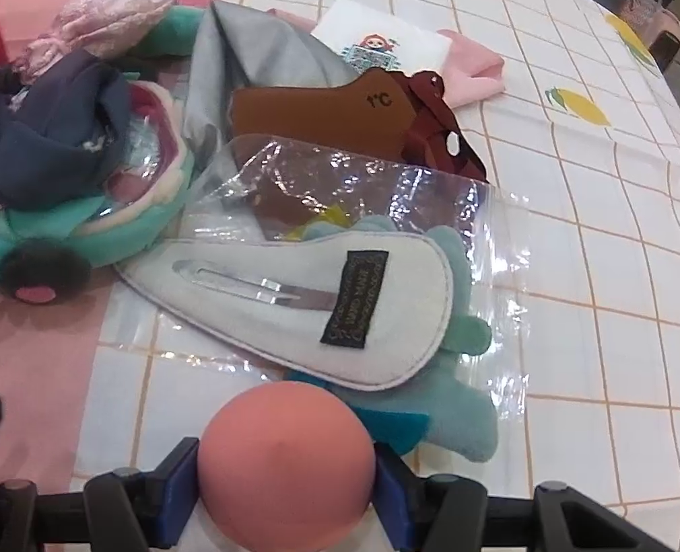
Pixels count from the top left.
Distance of the spot at column 112, row 325 from the lens? Reply in plain English. The distance between the lens and the spot at column 112, row 325 is 16.7 cm.
Distance of the spot at column 172, row 260 from the lens? Reply in plain English. The distance between the lens and the spot at column 172, row 260 is 17.5 cm.
Distance of the spot at column 290, row 218 from the lens? Reply in plain English. The distance between the lens and the spot at column 290, row 218 is 19.0 cm.
Distance of the spot at column 168, row 442 from the lens? Reply in plain English. The distance between the lens and the spot at column 168, row 442 is 15.3 cm.
Distance of the spot at column 36, row 386 from the lens? Reply in plain English. The distance between the lens and the spot at column 36, row 386 is 15.0 cm.
Distance of the spot at column 406, row 220 from the lens? Reply in plain English. The distance between the lens and the spot at column 406, row 220 is 19.4 cm.
Find the distance between the spot at column 99, row 336 and the spot at column 112, row 325. Reply in plain English. Taking depth into account, the spot at column 99, row 336 and the spot at column 112, row 325 are 0.6 cm apart.
